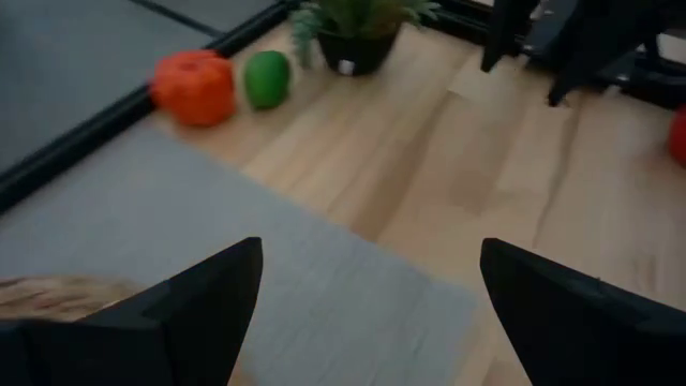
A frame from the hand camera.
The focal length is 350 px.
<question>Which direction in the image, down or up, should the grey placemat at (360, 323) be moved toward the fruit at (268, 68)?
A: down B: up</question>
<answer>B</answer>
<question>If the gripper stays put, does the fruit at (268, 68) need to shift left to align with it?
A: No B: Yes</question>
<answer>A</answer>
